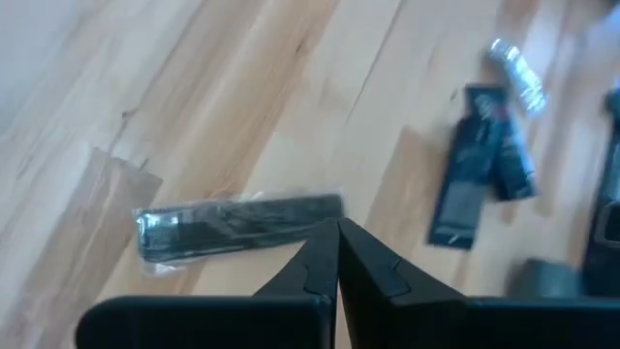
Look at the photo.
**From the point at (x=486, y=174), how far is the point at (x=206, y=151), in mm? No need to be exact. Answer in a sentence.**
As the crow flies, the point at (x=486, y=174) to the point at (x=206, y=151) is 205 millimeters.

**Where along the depth axis is the point at (x=358, y=315), counting from the camera, in mm? No need to be exact. Answer in a sentence.**
The camera is separated from the point at (x=358, y=315) by 76 millimeters.

**Please tell me the depth of the point at (x=417, y=229) as seen from the camera. [mm] No need to be exact. Answer in a sentence.**
The estimated depth of the point at (x=417, y=229) from the camera is 239 millimeters.

**Which is at less depth: the point at (x=557, y=272) or the point at (x=206, y=151)? Answer in a sentence.**
In the depth comparison of the point at (x=557, y=272) and the point at (x=206, y=151), the closer one is the point at (x=206, y=151).

**Give me the depth of the point at (x=486, y=174). [mm] No need to be exact. Answer in a sentence.**
Looking through the camera, the point at (x=486, y=174) is about 239 millimeters away.

